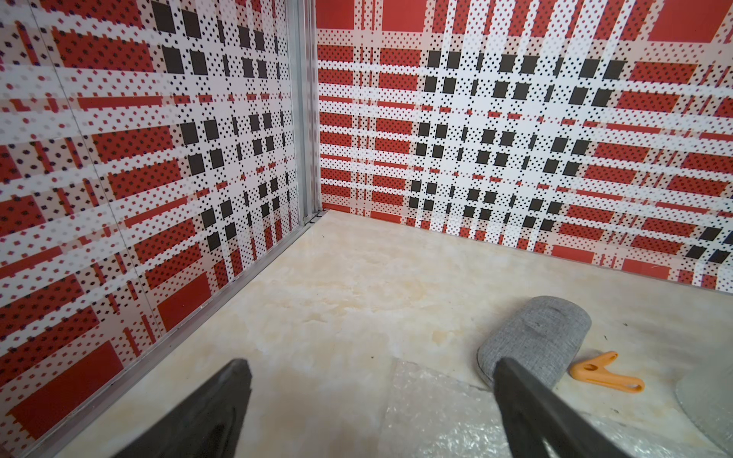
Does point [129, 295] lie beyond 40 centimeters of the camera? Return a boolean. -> False
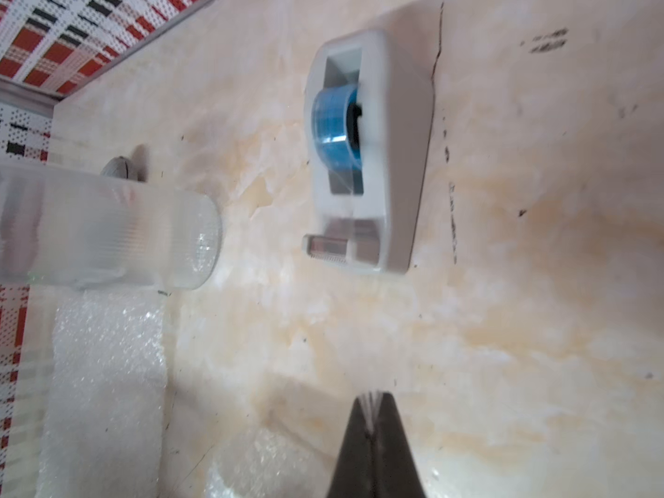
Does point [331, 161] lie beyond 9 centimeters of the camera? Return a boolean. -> True
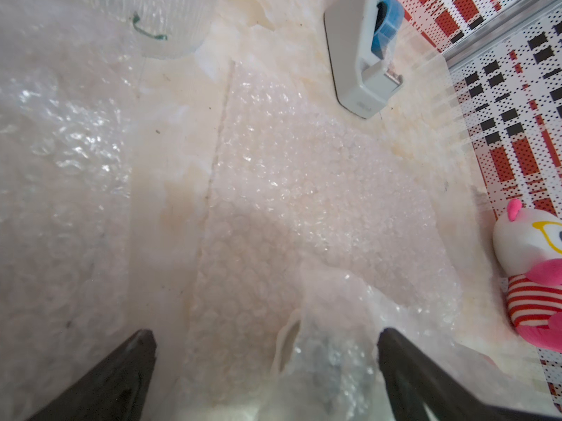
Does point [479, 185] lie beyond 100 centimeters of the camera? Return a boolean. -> False
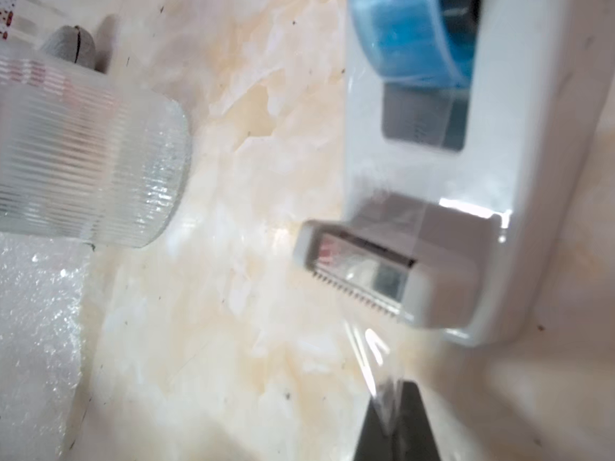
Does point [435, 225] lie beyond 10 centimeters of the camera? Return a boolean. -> False
